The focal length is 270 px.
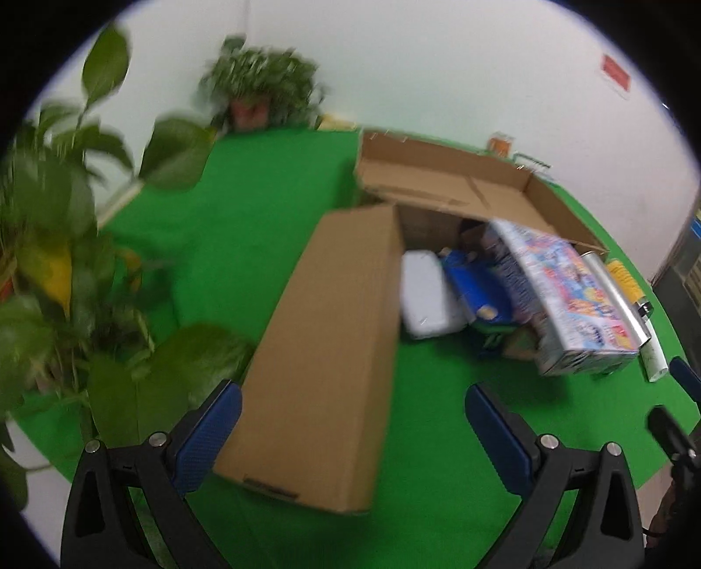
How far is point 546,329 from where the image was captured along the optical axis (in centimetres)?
17.0

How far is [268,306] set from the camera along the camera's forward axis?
26.5 cm

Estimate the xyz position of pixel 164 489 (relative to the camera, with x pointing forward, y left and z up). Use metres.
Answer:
(0.041, 0.044, -0.045)

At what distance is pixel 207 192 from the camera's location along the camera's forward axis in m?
0.44

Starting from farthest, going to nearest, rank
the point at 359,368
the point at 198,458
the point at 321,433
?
the point at 359,368 > the point at 321,433 > the point at 198,458

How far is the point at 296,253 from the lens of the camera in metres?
0.32

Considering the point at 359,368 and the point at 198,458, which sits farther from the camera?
the point at 359,368

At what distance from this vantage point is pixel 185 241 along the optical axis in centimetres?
33.0

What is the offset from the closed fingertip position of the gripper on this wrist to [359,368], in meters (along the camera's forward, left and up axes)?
(0.011, -0.005, 0.000)

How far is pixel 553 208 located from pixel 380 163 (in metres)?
0.39

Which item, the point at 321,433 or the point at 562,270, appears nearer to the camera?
the point at 321,433

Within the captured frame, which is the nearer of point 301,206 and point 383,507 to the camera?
point 383,507

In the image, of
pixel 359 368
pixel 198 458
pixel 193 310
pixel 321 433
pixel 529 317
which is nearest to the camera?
pixel 198 458

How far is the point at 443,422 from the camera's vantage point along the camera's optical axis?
19.8 centimetres

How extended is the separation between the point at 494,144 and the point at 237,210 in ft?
3.23

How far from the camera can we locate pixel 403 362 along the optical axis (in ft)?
0.77

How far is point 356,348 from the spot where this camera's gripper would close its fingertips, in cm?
2.3

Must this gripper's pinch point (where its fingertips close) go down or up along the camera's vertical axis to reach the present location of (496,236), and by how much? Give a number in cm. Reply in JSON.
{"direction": "up", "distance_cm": 10.2}

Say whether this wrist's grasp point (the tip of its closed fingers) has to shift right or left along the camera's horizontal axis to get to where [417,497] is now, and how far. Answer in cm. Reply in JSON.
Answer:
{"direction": "right", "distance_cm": 4.9}

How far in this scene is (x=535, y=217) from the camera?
1.522 ft

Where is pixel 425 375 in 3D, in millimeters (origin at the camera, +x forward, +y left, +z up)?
(227, -65, -64)

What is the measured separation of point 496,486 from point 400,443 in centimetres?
9.4

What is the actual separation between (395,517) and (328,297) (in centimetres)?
16.7

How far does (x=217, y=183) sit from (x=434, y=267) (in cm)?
45.4

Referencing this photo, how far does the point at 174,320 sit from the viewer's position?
0.24 m

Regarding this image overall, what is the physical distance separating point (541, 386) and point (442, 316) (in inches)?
5.34

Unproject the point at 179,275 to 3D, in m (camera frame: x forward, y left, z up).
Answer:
(0.283, 0.209, 0.033)
